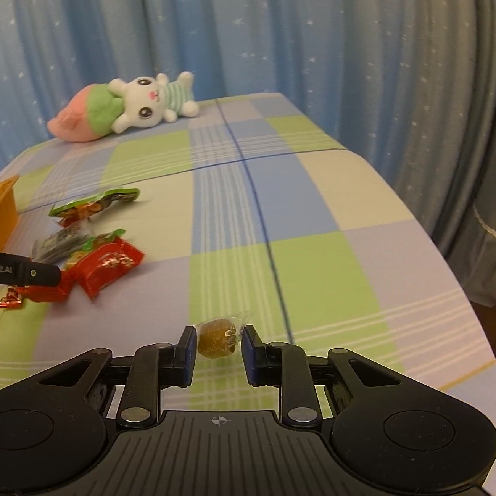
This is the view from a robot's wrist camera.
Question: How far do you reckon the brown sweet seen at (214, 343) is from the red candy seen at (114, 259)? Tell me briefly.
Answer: Roughly 14.9 cm.

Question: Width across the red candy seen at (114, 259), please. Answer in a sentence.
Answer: I'd say 3.4 cm.

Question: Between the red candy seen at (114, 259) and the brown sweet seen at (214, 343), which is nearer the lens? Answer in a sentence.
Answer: The nearer one is the brown sweet.

